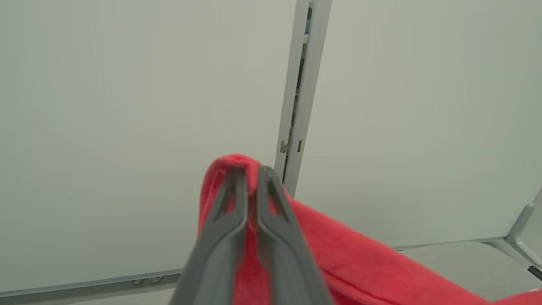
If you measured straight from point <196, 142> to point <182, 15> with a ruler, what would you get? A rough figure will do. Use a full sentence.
A string stretched from point <196, 142> to point <182, 15> would measure 11 inches.
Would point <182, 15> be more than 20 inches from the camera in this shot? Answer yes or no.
yes
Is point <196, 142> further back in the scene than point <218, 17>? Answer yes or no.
yes
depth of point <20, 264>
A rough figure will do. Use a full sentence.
The distance between the camera and point <20, 264> comes out to 29 inches.
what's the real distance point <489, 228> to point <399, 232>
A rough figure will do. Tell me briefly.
The straight-line distance between point <489, 228> and point <399, 232> is 17 inches.
